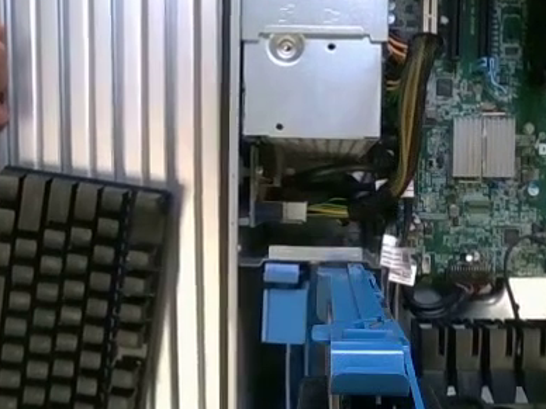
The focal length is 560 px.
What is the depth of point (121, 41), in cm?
41.8
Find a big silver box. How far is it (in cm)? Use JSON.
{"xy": [311, 42], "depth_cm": 25.1}
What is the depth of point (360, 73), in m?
0.252
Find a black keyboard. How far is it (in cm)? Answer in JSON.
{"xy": [76, 259], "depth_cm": 39.0}
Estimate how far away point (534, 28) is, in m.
0.369
